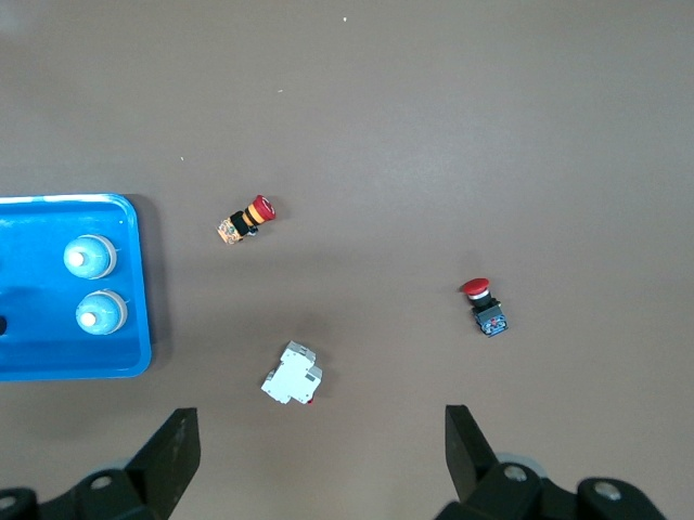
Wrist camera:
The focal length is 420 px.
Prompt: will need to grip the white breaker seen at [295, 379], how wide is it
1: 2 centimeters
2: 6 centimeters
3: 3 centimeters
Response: 2

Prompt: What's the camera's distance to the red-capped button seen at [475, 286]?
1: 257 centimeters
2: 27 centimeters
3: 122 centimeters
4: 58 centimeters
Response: 4

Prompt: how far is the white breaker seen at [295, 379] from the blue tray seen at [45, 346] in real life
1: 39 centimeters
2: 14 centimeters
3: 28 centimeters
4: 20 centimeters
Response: 1

